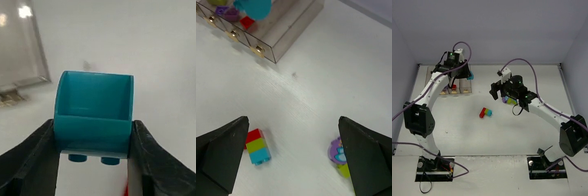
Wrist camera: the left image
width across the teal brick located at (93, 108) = 3.5 centimeters
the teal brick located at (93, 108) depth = 14.6 centimeters
